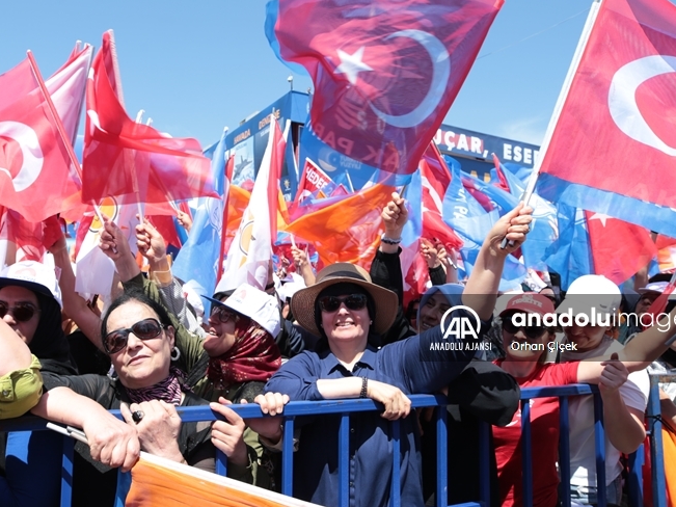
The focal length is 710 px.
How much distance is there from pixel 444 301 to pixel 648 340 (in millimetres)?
1164

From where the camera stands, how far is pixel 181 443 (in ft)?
8.72

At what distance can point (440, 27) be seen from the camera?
4.00 meters

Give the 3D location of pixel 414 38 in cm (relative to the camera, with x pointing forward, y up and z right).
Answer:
(402, 124, 44)

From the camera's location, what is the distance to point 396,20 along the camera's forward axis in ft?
13.2

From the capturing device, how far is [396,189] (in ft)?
16.1

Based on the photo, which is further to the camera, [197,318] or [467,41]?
[197,318]

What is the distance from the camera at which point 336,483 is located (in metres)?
2.83

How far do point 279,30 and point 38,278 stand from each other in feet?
6.70

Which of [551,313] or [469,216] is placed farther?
[469,216]

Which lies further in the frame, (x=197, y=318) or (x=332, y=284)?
(x=197, y=318)

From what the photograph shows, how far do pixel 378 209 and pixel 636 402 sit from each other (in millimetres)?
2744

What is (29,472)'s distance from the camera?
263 cm

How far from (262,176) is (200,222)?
0.82m

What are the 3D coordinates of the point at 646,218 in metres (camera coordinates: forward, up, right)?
(3.53, 0.18, 1.54)

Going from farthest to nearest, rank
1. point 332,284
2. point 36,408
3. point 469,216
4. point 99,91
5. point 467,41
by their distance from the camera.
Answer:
1. point 469,216
2. point 99,91
3. point 467,41
4. point 332,284
5. point 36,408

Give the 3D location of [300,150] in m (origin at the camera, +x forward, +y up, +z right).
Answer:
(5.06, 0.75, -0.27)

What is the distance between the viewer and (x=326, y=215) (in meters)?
5.68

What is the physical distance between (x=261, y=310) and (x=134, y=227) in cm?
209

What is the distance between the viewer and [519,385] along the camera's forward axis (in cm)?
350

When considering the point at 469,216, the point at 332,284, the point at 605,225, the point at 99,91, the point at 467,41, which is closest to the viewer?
the point at 332,284

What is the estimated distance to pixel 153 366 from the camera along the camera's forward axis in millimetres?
2981

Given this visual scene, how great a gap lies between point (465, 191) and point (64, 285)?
15.4ft
